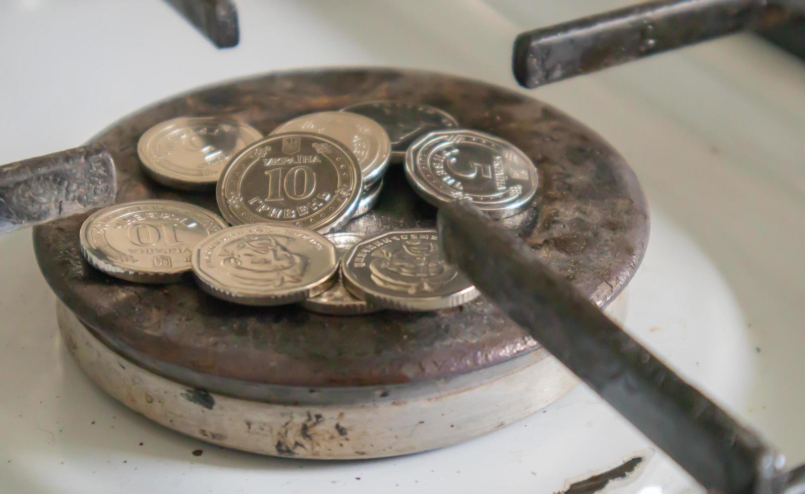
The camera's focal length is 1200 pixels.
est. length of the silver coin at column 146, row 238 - 2.3 centimetres
